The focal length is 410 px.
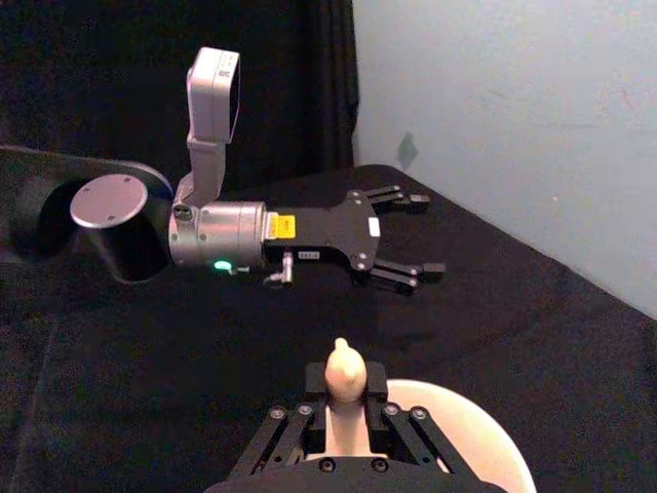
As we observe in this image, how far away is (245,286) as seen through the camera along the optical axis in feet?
1.649

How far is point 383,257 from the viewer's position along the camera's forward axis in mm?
546

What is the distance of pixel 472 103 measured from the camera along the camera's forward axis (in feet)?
1.922

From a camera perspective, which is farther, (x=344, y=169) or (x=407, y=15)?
(x=344, y=169)

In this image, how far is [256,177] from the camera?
3.143ft

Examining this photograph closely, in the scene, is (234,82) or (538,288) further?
(538,288)

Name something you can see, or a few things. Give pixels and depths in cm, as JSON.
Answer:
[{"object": "spoon", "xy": [342, 373], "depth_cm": 14.3}]

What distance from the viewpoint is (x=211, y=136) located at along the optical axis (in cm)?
23.9

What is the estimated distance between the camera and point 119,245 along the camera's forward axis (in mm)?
312

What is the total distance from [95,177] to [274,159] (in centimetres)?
65.1

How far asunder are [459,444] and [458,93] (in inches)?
20.14

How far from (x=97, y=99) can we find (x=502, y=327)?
0.813m

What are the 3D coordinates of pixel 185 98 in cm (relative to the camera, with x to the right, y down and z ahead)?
(-29.3, -30.9, 83.5)

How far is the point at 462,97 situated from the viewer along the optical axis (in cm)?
60.3

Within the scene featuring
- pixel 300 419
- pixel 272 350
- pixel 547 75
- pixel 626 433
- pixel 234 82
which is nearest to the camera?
pixel 300 419

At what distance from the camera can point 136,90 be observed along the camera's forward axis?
79.4 centimetres

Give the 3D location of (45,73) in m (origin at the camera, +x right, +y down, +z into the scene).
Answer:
(-0.513, -0.317, 0.731)

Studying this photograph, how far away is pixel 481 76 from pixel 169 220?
0.466 m
